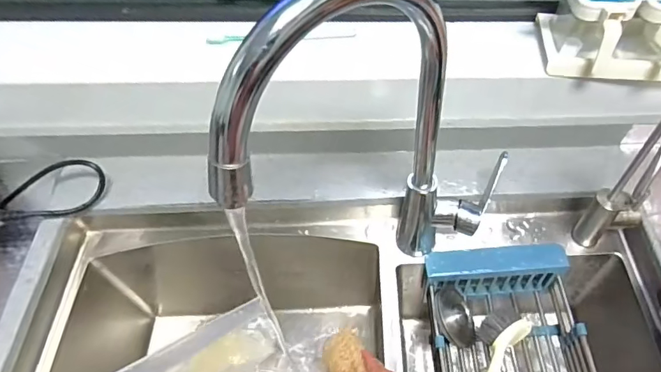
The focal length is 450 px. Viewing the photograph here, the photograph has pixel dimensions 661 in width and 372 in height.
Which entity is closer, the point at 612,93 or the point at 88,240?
the point at 612,93

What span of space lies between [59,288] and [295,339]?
313mm

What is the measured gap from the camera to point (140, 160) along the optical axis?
0.706 m

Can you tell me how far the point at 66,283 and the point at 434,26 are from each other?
548 mm

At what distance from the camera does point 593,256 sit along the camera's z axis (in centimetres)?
61.5

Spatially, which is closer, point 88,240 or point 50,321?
point 50,321

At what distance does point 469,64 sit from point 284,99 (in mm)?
281

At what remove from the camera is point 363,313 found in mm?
754

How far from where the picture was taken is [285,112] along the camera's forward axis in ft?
2.376

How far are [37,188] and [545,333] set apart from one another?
0.705 meters

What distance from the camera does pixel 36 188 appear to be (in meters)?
0.660

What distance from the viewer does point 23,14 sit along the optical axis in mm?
662

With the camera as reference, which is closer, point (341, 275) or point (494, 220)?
point (494, 220)

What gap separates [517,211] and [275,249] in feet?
1.188

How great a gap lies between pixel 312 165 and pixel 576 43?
1.290 feet

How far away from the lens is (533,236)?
23.82 inches

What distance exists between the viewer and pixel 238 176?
1.022 ft

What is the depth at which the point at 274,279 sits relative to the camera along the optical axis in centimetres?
72.2

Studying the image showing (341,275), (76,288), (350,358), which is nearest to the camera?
(350,358)

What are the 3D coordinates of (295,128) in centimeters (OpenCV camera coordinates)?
(-4.3, -8.0, 66.5)

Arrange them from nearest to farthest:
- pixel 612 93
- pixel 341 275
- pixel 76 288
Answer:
pixel 612 93 < pixel 76 288 < pixel 341 275

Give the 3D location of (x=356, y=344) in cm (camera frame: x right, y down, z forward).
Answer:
(3.3, 18.6, 52.6)

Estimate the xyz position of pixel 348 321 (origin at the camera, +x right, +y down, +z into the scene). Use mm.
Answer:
(34, 229, 758)
